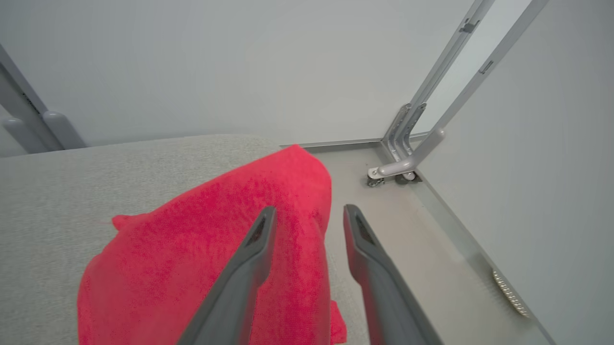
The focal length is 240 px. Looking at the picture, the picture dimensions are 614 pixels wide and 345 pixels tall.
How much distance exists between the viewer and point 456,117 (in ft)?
2.38

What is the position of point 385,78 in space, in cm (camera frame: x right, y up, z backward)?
(23.2, 28.0, -68.6)

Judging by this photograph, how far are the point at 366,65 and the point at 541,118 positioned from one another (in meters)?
0.44

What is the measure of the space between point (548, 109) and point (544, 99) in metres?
0.03

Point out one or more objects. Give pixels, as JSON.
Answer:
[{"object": "garment", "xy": [192, 248]}]

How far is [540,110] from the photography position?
1.775ft

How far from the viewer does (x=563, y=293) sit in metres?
0.52

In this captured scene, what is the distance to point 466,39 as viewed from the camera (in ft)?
2.06

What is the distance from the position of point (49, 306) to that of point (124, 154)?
18.0 cm

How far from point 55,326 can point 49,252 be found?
70 millimetres

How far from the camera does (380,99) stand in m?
0.76

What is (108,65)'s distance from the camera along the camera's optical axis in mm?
399

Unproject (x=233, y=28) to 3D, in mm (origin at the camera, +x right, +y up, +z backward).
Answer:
(-133, 265, -424)

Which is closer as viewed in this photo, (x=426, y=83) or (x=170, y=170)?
(x=170, y=170)

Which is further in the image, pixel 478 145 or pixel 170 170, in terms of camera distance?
pixel 478 145

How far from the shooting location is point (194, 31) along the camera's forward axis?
1.325 ft

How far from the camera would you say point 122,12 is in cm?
34.1

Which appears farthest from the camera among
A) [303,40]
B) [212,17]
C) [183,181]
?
[303,40]
